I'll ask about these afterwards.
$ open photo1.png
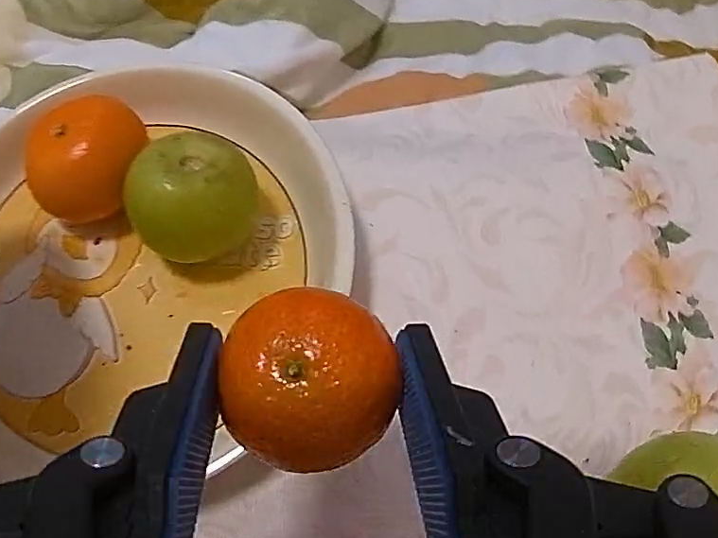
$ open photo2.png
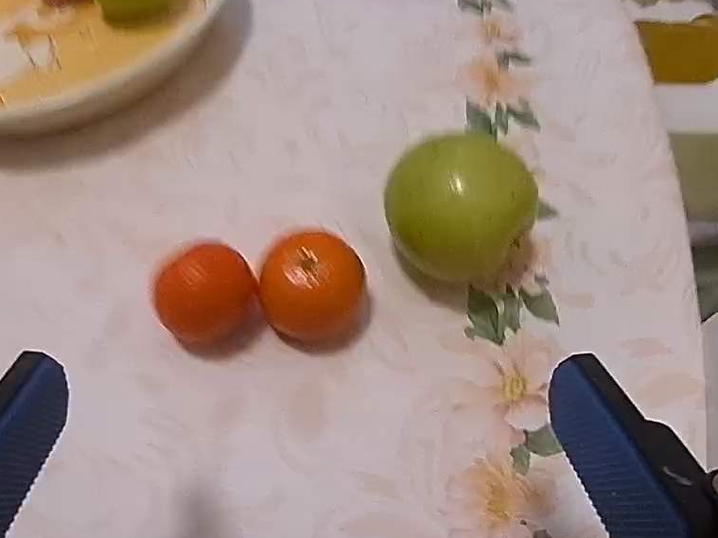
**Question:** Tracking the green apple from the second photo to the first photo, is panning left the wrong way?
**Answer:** No.

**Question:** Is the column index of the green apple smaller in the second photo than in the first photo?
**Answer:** No.

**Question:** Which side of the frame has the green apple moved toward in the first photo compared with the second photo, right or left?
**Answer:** Left.

